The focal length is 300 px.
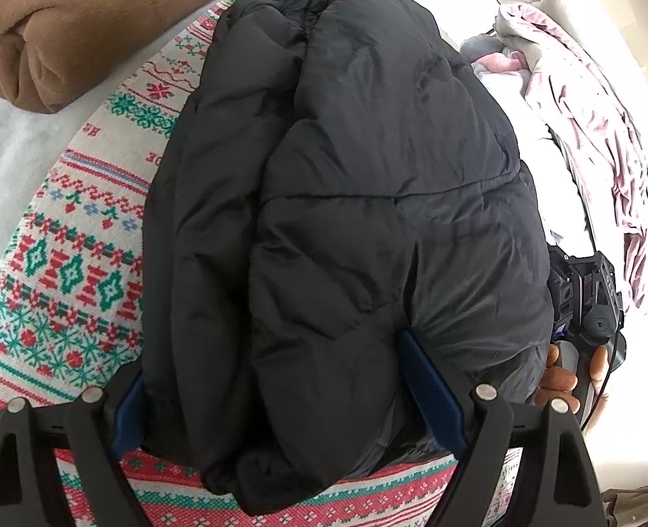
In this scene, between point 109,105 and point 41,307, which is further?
point 109,105

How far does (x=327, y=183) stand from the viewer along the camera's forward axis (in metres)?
0.09

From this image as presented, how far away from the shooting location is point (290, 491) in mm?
69

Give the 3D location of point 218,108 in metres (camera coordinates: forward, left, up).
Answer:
(0.088, 0.035, 0.053)

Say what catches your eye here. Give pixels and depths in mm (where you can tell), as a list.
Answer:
- folded brown blanket (57,20)
- black puffer jacket (349,219): 91 mm

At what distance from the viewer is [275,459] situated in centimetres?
7.3

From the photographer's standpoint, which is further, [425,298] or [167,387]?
[425,298]

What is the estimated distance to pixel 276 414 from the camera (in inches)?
2.95

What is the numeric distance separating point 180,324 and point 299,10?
16.8 centimetres

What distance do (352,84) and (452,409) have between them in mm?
109

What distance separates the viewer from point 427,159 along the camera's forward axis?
0.375 feet

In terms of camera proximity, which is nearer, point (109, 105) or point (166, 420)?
point (166, 420)

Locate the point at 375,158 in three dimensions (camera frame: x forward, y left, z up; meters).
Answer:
(0.099, -0.019, 0.036)

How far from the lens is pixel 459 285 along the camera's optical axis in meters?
0.11

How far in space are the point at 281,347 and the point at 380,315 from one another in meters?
0.04

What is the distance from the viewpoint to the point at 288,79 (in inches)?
3.96

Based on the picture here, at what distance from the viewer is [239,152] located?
8.7 centimetres
